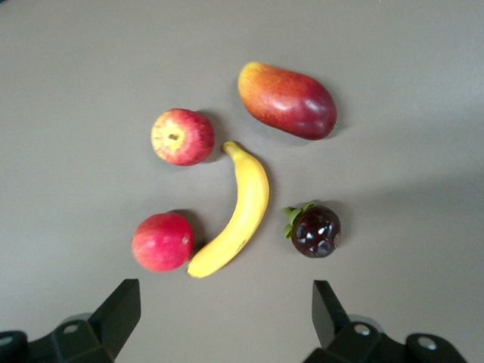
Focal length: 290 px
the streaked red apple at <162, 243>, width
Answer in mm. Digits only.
77
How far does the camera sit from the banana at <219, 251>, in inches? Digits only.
14.7
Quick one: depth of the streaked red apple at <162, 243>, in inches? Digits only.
14.3
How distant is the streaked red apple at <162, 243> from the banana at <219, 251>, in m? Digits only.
0.072
